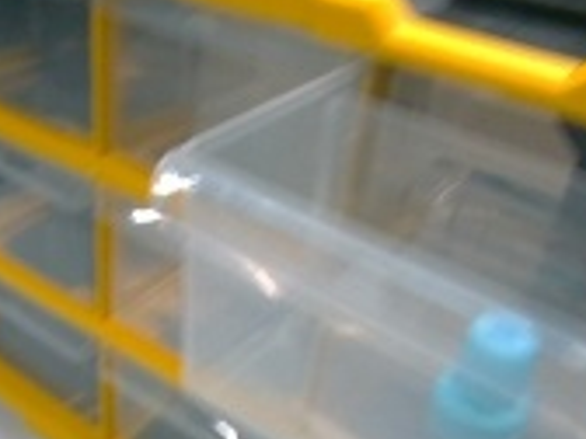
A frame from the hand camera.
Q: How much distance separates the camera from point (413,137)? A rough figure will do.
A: about 9in
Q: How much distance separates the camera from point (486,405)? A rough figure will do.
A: about 7in
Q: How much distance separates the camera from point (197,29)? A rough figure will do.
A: about 11in
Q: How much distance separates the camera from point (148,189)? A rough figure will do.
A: about 13in
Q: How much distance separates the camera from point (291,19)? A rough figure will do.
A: about 10in
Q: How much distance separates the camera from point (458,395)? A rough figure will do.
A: about 7in
